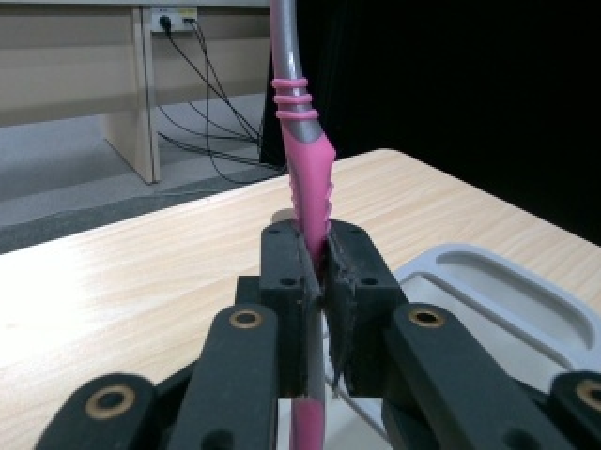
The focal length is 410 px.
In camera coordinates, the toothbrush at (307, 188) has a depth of 0.1 m.
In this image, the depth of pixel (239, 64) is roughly 1.6 m.
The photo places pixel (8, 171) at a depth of 1.6 m.
